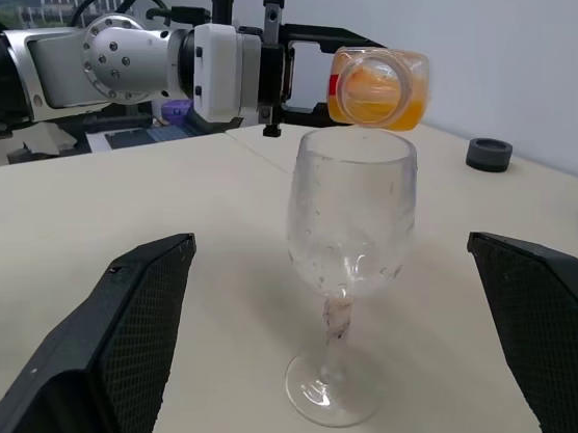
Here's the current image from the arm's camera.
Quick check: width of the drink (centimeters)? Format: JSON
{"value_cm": 5.6}

